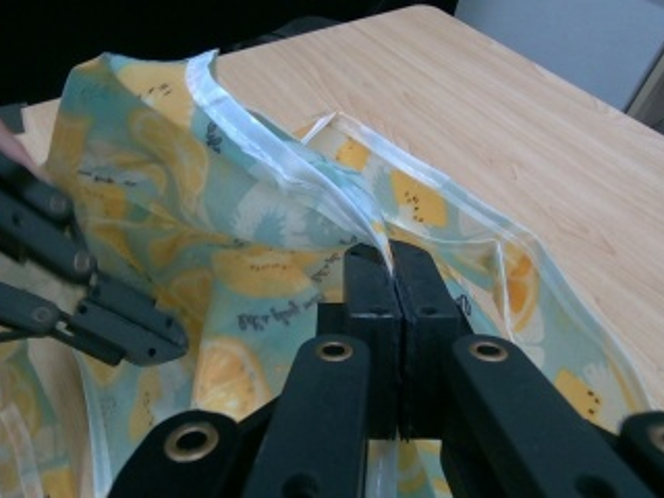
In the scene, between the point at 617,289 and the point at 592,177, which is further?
the point at 592,177

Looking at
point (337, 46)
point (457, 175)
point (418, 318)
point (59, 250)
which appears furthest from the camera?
point (337, 46)

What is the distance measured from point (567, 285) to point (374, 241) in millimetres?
252

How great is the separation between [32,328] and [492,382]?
0.14 metres

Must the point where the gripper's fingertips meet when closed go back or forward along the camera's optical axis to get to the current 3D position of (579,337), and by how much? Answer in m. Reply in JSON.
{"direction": "forward", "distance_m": 0.176}

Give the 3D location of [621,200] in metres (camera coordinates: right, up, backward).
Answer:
(0.249, 0.042, -0.378)

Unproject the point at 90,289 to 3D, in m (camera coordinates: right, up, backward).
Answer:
(-0.086, -0.014, -0.162)

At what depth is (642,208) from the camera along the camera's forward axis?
0.37 metres

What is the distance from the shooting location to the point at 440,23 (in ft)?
1.91

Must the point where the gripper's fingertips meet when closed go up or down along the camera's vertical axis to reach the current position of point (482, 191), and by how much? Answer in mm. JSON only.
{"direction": "up", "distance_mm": 54}

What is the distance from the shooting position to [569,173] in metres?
0.40

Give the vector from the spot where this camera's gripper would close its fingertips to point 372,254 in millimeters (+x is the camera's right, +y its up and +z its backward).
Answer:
(-2, 5, 0)

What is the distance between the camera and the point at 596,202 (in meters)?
0.38

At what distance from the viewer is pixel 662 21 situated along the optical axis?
3.747ft

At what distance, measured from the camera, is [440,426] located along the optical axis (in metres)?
0.08

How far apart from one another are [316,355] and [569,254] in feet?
1.06

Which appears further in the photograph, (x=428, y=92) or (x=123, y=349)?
(x=428, y=92)

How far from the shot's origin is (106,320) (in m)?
0.16

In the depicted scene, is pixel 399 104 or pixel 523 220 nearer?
pixel 523 220

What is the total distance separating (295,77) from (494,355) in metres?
0.46

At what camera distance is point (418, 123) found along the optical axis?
437mm

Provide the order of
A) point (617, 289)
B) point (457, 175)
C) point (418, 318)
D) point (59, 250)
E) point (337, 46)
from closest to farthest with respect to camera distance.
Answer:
point (418, 318)
point (59, 250)
point (617, 289)
point (457, 175)
point (337, 46)

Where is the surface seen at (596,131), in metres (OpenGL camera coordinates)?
(0.265, 0.118, -0.442)

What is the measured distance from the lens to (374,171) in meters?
0.38

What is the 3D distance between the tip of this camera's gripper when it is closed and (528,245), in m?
0.26

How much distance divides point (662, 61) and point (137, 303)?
4.945ft

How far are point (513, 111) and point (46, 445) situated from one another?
47.0 centimetres
